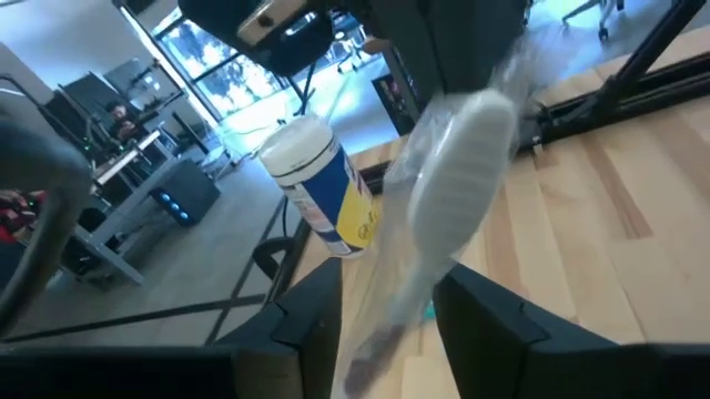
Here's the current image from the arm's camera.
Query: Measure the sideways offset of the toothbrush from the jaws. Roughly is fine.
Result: 1 cm to the right.
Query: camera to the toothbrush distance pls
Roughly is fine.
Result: 7 cm.
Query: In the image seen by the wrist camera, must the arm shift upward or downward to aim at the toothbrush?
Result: Up.
